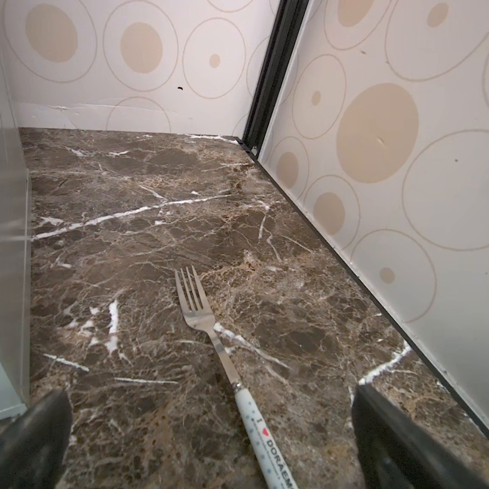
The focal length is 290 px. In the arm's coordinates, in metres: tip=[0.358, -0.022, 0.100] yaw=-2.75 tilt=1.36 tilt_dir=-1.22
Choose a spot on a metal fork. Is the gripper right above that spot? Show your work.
Metal fork: at (195, 305)
Spot straight below the gripper: (176, 482)
Offset right in the picture ≈ 0.006 m
Offset up in the picture ≈ 0.104 m
Picture right, in the arm's axes = (cos(yaw), sin(yaw)) = (cos(-2.75), sin(-2.75)) = (-0.924, -0.382)
Picture up, in the arm's axes = (-sin(yaw), cos(yaw)) = (0.382, -0.924)
Move = offset right × picture right + offset up × picture up = 0.006 × (-0.924, -0.382) + 0.104 × (0.382, -0.924) = (0.034, -0.098) m
Goal = tip + move = (0.358, -0.022) + (0.034, -0.098) = (0.392, -0.120) m
Length of the move = √(0.034² + (-0.098)²) = 0.104 m
Lined up (within 0.02 m)? 0.104 ≥ 0.02, so no
